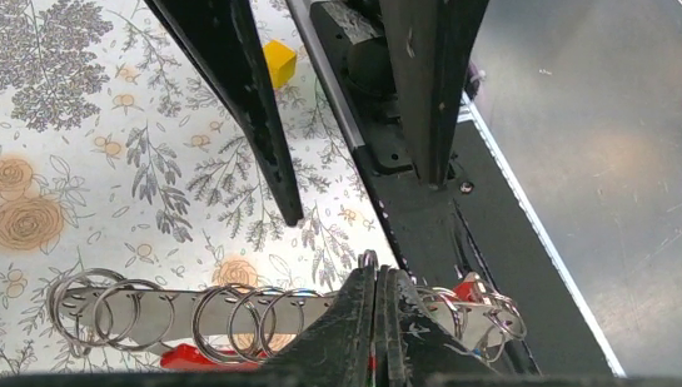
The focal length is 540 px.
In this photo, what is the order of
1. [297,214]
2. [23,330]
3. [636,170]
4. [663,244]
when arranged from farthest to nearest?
[636,170] → [663,244] → [23,330] → [297,214]

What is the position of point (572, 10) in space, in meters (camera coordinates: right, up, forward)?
(0.272, 0.214, 0.613)

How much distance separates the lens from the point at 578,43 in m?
0.58

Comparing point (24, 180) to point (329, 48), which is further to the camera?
point (329, 48)

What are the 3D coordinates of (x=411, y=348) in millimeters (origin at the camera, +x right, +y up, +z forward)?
(12, -25, 86)

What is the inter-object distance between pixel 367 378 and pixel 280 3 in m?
0.51

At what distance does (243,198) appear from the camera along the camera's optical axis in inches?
16.13

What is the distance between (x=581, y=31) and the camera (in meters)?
0.59

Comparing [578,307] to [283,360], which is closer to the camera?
[283,360]

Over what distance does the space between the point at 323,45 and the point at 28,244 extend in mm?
286

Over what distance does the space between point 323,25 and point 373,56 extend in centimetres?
8.7

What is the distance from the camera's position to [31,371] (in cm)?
34.0

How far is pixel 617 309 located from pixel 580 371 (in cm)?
6.7

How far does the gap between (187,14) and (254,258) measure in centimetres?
29.6

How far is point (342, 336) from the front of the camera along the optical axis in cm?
9.3

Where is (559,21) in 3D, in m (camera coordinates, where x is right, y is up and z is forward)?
(0.249, 0.195, 0.597)

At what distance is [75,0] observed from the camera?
1.610 ft

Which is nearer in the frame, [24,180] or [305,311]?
[305,311]

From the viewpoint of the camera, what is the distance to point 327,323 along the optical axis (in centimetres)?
9.9

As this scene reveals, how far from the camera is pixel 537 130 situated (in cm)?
49.7

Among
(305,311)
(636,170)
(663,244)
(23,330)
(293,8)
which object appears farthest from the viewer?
(293,8)

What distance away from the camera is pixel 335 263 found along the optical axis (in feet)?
1.29

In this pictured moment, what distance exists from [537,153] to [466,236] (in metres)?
0.12
